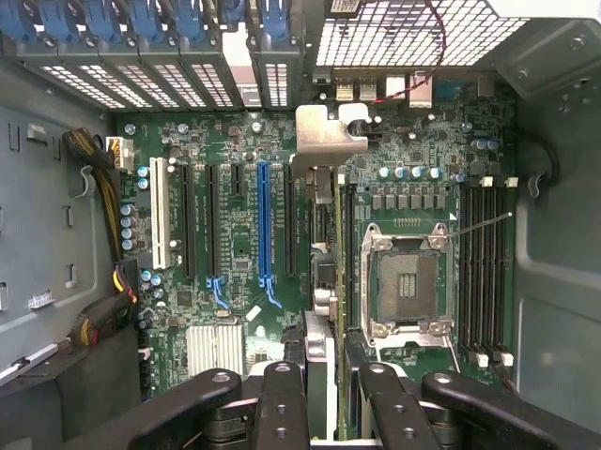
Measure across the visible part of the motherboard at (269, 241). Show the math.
Physical size ≈ 31.5 cm
Edge pixels: (123, 247), (511, 232)
Size in pixels = sqrt((511 - 123)^2 + (247 - 232)^2) = 388 px
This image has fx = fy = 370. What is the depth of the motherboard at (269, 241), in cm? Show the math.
Distance = focal length * physical size / size in pixels = 370 * 31.5 / 388 = 30.0 cm
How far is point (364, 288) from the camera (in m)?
0.302
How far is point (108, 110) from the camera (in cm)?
28.0
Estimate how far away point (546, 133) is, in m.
0.270
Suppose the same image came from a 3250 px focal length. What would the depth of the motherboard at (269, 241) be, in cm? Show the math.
Distance = focal length * physical size / size in pixels = 3250 * 31.5 / 388 = 263.9 cm
